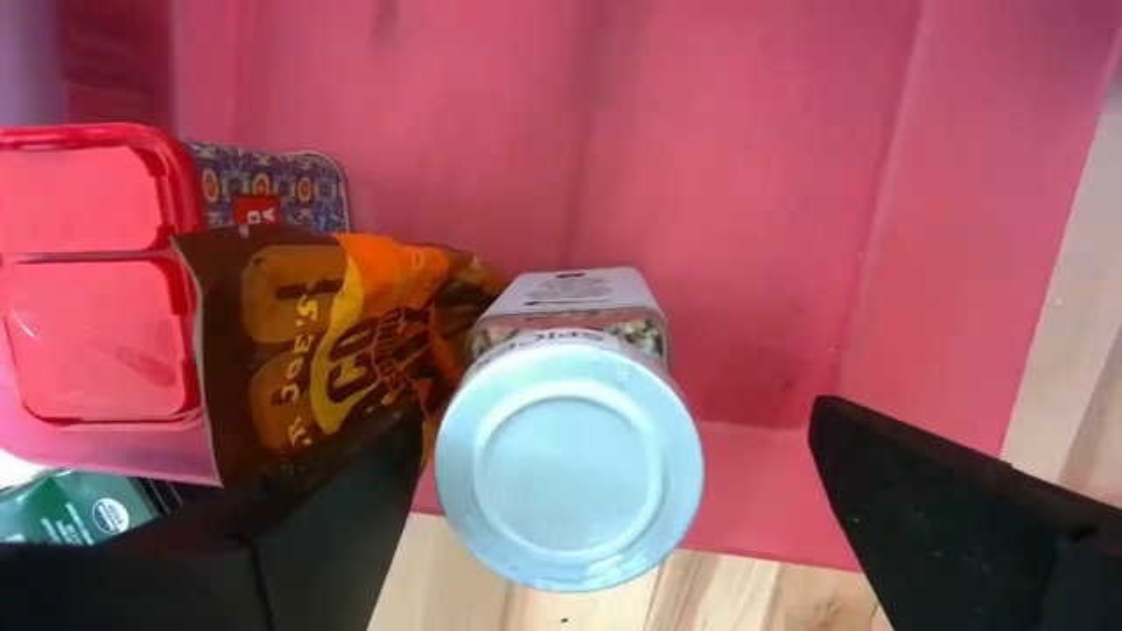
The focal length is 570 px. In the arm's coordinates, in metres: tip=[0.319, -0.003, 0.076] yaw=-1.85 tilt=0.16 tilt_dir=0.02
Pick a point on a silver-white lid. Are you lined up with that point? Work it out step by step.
Silver-white lid: at (565, 460)
Going straight down, the gripper lands at: (618, 420)
Offset right in the image ≈ -0.010 m
Offset up in the image ≈ 0.001 m
Image right, in the arm's axes = (cos(yaw), sin(yaw)) = (cos(-1.85), sin(-1.85)) = (-0.276, -0.961)
Image up, in the arm's axes = (-sin(yaw), cos(yaw)) = (0.961, -0.276)
Move = offset right · image right + offset up · image up = -0.010 · (-0.276, -0.961) + 0.001 · (0.961, -0.276) = (0.004, 0.009) m
Target = tip + move = (0.319, -0.003) + (0.004, 0.009) = (0.323, 0.006) m
Distance to move = √(0.004² + 0.009²) = 0.010 m
Lined up (within 0.02 m)? 0.010 < 0.02, so yes
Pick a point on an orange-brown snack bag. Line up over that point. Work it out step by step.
Orange-brown snack bag: at (335, 342)
Going straight down, the gripper lands at: (618, 420)
Offset right in the image ≈ -0.055 m
Offset up in the image ≈ 0.014 m
Image right, in the arm's axes = (cos(yaw), sin(yaw)) = (cos(-1.85), sin(-1.85)) = (-0.276, -0.961)
Image up, in the arm's axes = (-sin(yaw), cos(yaw)) = (0.961, -0.276)
Move = offset right · image right + offset up · image up = -0.055 · (-0.276, -0.961) + 0.014 · (0.961, -0.276) = (0.029, 0.049) m
Target = tip + move = (0.319, -0.003) + (0.029, 0.049) = (0.348, 0.046) m
Distance to move = √(0.029² + 0.049²) = 0.057 m
Lined up already (within 0.02 m)? 0.057 ≥ 0.02, so no
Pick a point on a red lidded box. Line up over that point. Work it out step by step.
Red lidded box: at (88, 290)
Going straight down, the gripper lands at: (618, 420)
Offset right in the image ≈ -0.110 m
Offset up in the image ≈ 0.024 m
Image right, in the arm's axes = (cos(yaw), sin(yaw)) = (cos(-1.85), sin(-1.85)) = (-0.276, -0.961)
Image up, in the arm's axes = (-sin(yaw), cos(yaw)) = (0.961, -0.276)
Move = offset right · image right + offset up · image up = -0.110 · (-0.276, -0.961) + 0.024 · (0.961, -0.276) = (0.053, 0.099) m
Target = tip + move = (0.319, -0.003) + (0.053, 0.099) = (0.372, 0.096) m
Distance to move = √(0.053² + 0.099²) = 0.112 m
Lined up already (within 0.02 m)? 0.112 ≥ 0.02, so no
